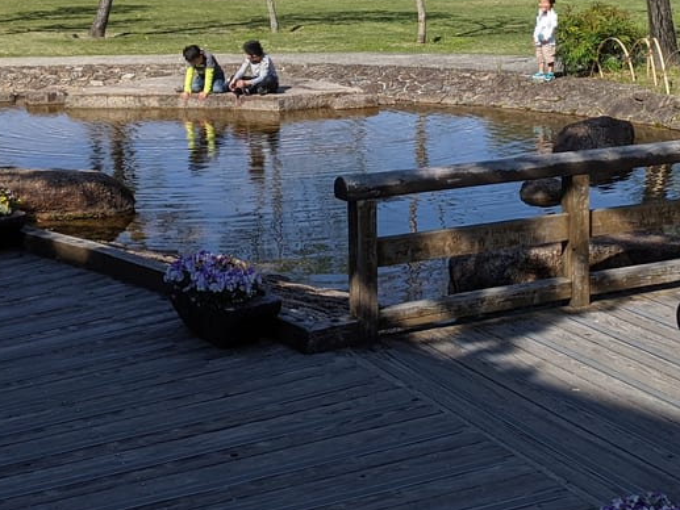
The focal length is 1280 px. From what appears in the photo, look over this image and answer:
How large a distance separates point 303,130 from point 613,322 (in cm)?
1209

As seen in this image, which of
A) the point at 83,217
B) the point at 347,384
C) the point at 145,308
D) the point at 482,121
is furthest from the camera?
the point at 482,121

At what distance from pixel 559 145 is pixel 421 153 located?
1.90m

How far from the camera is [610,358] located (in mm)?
6658

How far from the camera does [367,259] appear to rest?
272 inches

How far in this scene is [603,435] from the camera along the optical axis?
222 inches

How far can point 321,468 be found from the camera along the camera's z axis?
18.0 feet

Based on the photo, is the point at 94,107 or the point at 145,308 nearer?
the point at 145,308

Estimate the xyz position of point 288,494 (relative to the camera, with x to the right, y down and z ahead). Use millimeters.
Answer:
(-198, 952, 5251)

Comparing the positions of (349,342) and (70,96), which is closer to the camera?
(349,342)

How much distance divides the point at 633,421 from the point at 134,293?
383 centimetres

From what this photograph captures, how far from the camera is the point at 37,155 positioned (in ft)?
57.3

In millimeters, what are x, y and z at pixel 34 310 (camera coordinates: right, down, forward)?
(-1889, 337, 8235)

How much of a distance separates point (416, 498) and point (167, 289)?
2667 millimetres

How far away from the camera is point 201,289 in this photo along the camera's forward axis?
709 centimetres

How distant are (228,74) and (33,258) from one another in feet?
47.8

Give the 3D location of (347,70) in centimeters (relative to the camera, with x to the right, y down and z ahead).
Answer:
(15, -346, 2389)

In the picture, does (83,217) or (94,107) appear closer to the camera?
(83,217)

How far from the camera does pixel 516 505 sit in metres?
5.03

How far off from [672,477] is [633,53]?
722 inches

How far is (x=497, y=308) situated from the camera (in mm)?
7402

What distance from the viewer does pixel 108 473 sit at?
18.3 ft

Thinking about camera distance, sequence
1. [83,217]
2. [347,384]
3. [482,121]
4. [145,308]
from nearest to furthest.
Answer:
[347,384] < [145,308] < [83,217] < [482,121]
